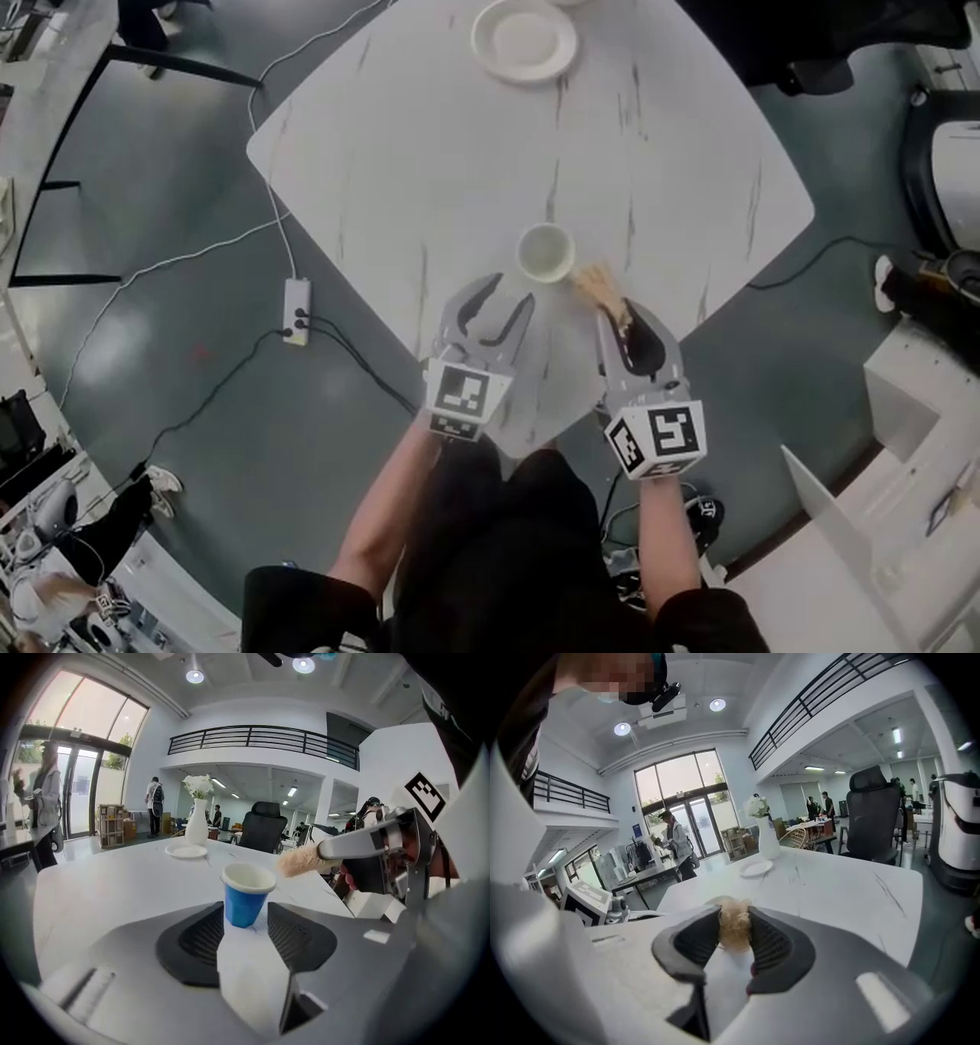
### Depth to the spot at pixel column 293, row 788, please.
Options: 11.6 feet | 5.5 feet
11.6 feet

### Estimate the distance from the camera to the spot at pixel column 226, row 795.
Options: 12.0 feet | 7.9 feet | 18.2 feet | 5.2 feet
18.2 feet

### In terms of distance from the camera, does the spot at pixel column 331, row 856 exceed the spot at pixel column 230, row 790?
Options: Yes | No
No

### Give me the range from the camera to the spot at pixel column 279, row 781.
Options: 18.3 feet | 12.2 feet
12.2 feet

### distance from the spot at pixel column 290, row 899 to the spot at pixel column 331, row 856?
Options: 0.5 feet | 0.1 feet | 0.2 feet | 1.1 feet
0.5 feet

